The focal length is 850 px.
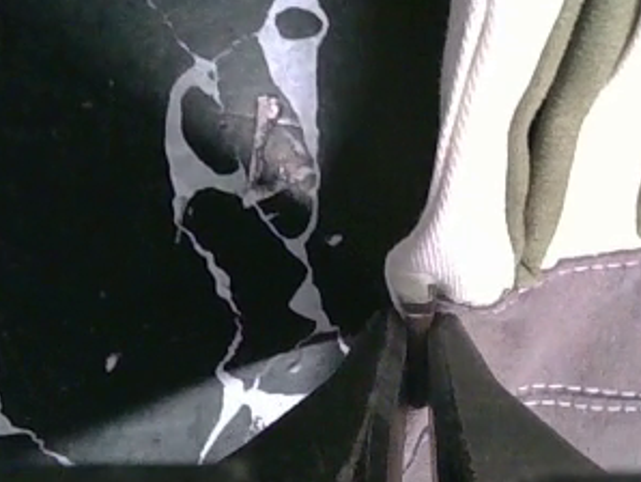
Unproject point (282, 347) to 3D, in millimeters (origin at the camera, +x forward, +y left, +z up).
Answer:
(147, 6, -18)

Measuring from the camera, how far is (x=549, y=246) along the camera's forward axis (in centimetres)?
15.1

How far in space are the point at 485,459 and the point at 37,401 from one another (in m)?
0.073

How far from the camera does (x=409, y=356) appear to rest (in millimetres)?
137

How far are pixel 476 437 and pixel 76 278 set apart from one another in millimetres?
63

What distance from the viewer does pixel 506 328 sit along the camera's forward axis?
156 mm

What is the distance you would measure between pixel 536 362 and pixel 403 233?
1.67 inches

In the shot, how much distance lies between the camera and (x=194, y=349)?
138 millimetres

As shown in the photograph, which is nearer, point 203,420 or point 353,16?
point 353,16

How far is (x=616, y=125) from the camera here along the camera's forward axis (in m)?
0.142

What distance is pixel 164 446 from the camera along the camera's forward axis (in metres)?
0.144

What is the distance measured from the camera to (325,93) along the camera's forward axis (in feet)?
0.418

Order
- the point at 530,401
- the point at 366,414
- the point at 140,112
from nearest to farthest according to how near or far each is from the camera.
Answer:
the point at 366,414, the point at 140,112, the point at 530,401

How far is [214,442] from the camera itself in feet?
0.488

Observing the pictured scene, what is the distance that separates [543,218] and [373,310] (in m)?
0.035

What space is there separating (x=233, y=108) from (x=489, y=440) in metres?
0.060

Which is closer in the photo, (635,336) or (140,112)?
(140,112)

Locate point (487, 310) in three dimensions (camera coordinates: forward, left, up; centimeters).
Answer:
(14.9, -3.0, -1.2)

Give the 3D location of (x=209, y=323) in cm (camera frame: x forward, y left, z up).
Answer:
(13.7, 1.7, -1.3)

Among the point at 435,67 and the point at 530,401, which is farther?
the point at 530,401

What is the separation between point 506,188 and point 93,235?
0.063 m

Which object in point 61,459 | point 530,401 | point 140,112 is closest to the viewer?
point 140,112

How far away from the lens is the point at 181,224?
12.6 centimetres
